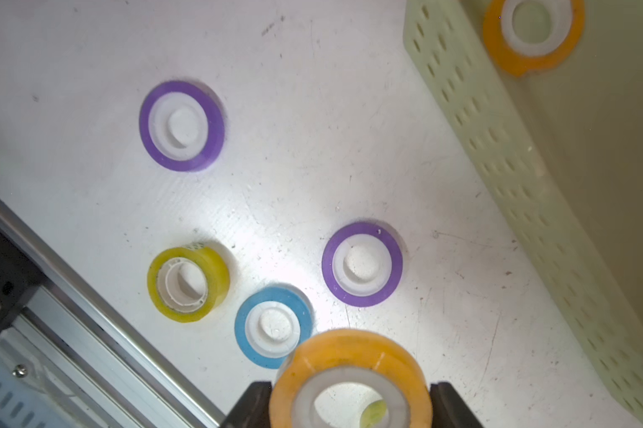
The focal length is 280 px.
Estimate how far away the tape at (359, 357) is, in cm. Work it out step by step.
Physical size ≈ 5.0 cm
Edge pixels: (270, 404), (430, 404)
Size in pixels = 430 - 270 = 160 px
Depth = focal length * physical size / size in pixels = 280 * 5.0 / 160 = 8.8 cm
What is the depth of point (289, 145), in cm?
18.7
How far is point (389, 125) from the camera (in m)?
0.18
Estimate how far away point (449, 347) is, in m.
0.20
